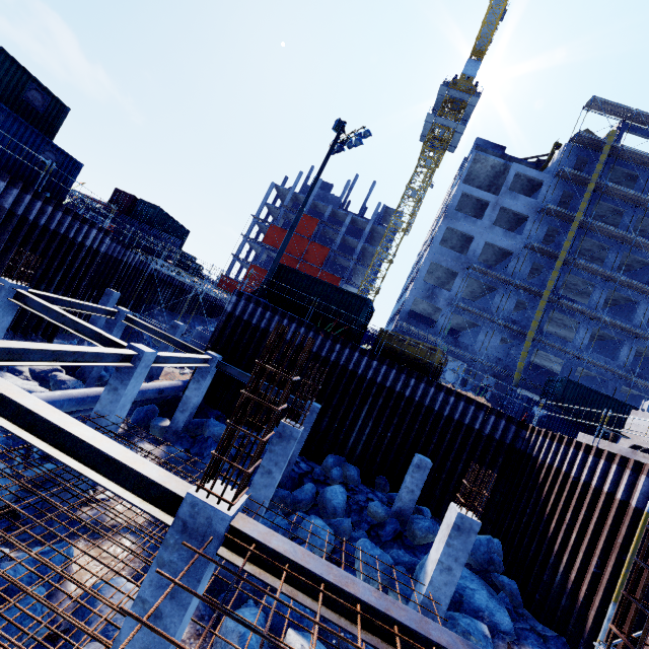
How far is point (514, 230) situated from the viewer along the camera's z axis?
36.2 m

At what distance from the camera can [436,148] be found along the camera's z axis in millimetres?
52188

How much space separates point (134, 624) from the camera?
368cm

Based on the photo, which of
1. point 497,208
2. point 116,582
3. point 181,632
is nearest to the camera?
point 181,632

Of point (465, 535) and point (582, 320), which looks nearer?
point (465, 535)

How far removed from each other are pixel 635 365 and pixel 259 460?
43.8m

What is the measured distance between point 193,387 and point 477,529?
38.0 ft

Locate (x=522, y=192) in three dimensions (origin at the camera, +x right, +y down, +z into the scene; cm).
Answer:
(2190, -1462, 3584)

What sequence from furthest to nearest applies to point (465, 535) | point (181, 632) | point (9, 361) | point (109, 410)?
point (109, 410)
point (465, 535)
point (9, 361)
point (181, 632)

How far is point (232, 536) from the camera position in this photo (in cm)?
396

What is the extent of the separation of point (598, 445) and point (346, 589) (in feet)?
41.4

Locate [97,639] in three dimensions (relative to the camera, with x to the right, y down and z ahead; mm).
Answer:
(-2638, 3665, 3777)

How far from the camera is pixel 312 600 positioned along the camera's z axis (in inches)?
149

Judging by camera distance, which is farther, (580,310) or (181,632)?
(580,310)

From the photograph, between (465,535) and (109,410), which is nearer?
(465,535)

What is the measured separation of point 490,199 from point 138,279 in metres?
33.9

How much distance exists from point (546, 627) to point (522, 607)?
683mm

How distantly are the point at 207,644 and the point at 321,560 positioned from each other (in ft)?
18.4

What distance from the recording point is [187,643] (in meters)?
6.92

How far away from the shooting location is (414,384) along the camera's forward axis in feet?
51.9

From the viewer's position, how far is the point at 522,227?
111 feet

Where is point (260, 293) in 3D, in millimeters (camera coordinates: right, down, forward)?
(-3522, -1692, 17750)

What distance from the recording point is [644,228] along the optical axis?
109ft
